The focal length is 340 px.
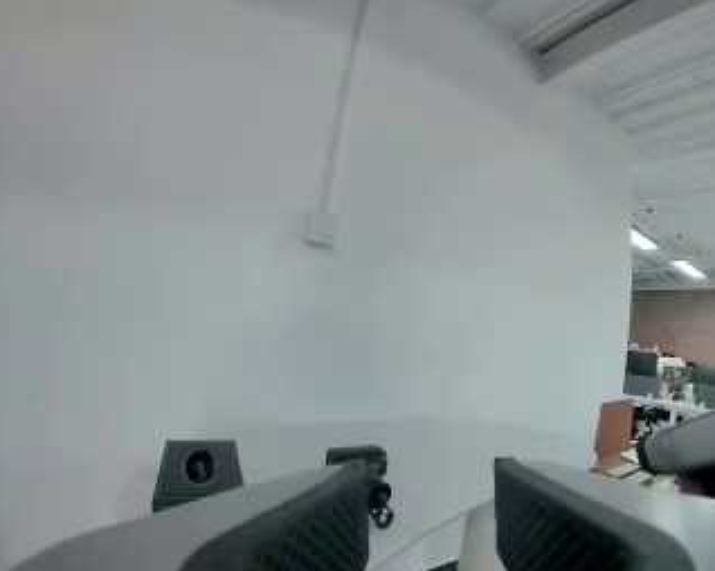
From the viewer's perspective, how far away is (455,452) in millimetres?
813

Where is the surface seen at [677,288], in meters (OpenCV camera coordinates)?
(5.301, 0.009, 4.142)

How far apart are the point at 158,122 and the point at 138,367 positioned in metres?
0.645

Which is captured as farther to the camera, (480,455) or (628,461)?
(628,461)

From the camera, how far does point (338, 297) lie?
100.6 centimetres

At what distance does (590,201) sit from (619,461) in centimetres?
140.2

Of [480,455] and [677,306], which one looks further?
[677,306]

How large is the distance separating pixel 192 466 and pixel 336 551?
50.4cm

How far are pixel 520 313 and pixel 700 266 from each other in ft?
17.183

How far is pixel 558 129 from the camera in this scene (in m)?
1.430

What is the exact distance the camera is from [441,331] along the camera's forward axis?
112.7 centimetres

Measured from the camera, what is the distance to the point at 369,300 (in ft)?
3.414

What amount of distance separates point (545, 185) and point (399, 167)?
760 millimetres

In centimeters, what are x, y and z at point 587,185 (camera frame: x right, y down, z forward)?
(119.6, -55.1, 149.8)

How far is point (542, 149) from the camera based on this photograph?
4.500 feet

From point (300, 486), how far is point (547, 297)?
1507 millimetres

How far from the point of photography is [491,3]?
122.2 centimetres

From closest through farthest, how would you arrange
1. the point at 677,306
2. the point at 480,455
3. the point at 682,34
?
the point at 480,455
the point at 682,34
the point at 677,306

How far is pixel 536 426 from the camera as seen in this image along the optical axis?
1289 millimetres

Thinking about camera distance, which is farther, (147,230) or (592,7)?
(592,7)

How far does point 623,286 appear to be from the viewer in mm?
1616

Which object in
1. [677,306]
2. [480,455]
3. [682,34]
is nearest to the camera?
[480,455]

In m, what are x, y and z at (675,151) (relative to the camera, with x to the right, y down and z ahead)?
(2.261, -1.031, 1.726)
